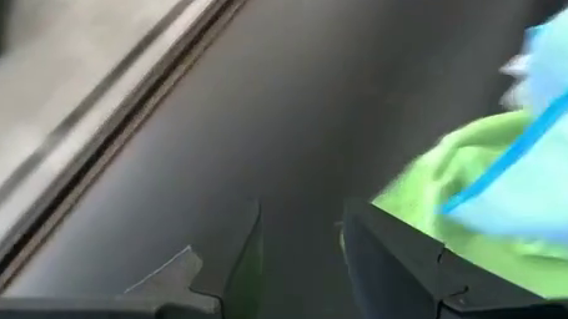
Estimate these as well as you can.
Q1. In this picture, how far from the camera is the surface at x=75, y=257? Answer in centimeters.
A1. It's roughly 39.4 centimeters from the lens.

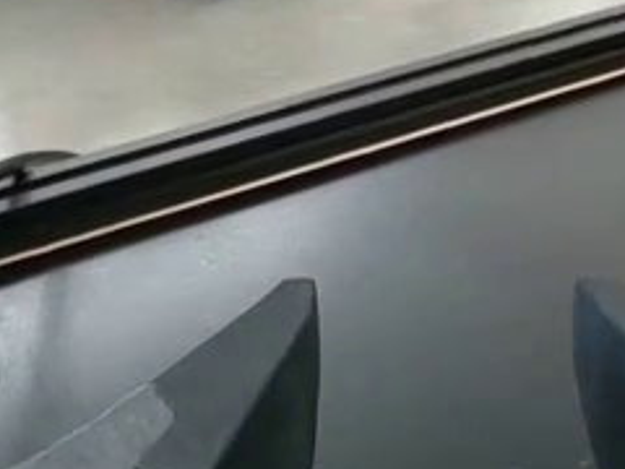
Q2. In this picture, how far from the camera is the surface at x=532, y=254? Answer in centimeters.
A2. It's roughly 28.2 centimeters from the lens.

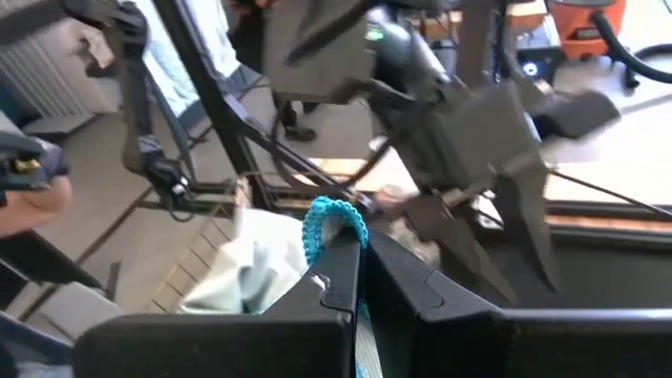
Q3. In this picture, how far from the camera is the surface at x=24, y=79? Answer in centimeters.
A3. It's roughly 345.0 centimeters from the lens.

